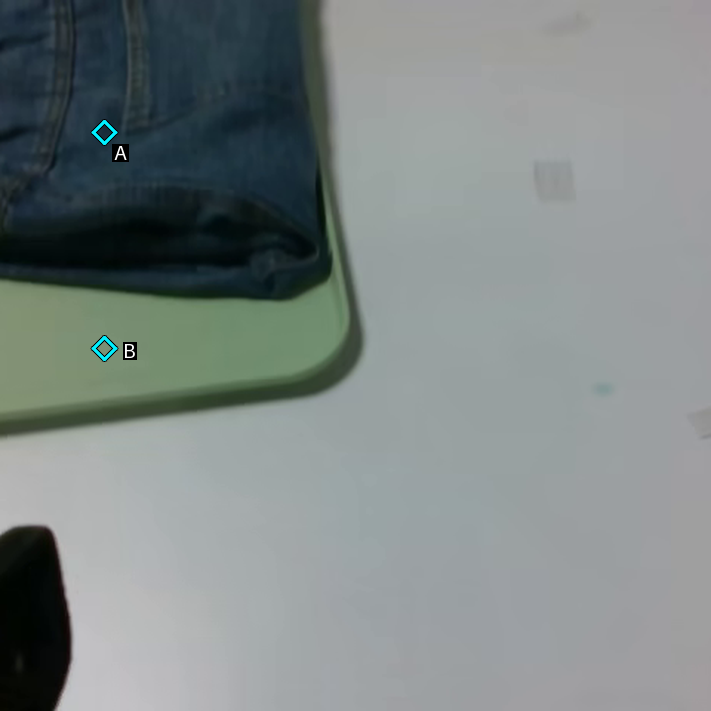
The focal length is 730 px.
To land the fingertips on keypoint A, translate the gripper 0.12 m left, 0.04 m up and 0.22 m forward.
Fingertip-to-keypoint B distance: 0.19 m.
